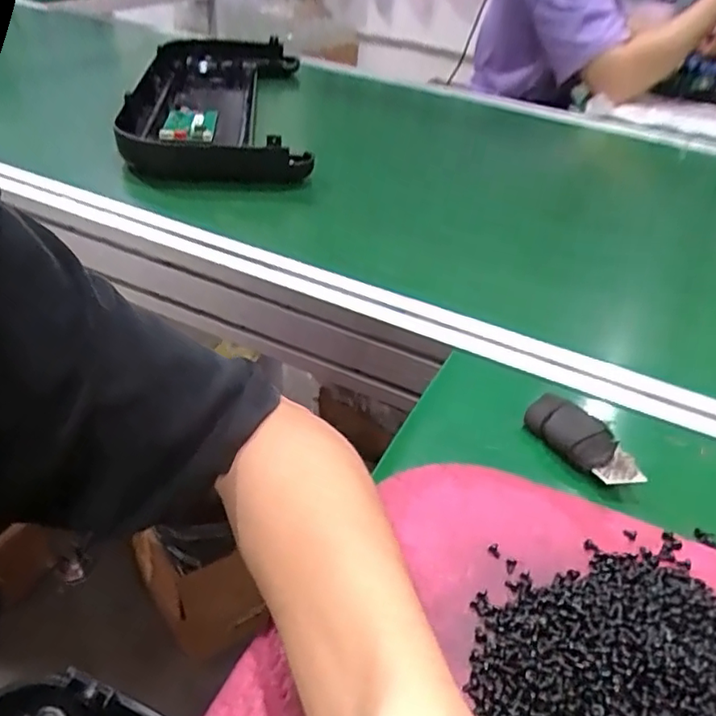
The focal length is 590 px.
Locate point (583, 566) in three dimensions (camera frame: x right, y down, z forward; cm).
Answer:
(10.8, 10.0, 28.5)

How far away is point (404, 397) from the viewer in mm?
491

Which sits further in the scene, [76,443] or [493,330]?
[493,330]

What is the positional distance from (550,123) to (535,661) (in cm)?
73.3

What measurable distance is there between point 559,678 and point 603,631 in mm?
29

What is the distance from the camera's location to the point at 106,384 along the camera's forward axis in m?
0.256

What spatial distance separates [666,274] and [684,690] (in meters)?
0.933

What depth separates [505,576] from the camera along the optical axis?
0.279 meters

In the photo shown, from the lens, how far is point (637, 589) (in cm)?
26.7

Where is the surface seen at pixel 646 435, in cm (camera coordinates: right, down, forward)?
(17.7, 4.7, 36.5)

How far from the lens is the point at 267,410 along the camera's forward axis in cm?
30.9

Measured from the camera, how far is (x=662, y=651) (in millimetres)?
236

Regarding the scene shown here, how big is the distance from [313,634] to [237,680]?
2.76 inches

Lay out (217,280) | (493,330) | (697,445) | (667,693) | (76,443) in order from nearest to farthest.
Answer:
1. (667,693)
2. (76,443)
3. (697,445)
4. (493,330)
5. (217,280)

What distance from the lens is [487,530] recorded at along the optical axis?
0.299 m

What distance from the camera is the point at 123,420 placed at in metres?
0.260

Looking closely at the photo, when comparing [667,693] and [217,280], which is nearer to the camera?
[667,693]

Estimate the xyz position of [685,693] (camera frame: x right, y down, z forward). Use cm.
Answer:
(12.3, 12.6, 22.4)

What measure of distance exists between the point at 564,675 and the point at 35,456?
0.775ft

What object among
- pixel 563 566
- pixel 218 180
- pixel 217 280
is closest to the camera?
pixel 563 566

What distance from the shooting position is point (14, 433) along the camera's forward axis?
0.814ft

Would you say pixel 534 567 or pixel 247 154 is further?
pixel 247 154

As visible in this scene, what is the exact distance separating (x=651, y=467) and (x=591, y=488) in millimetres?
40
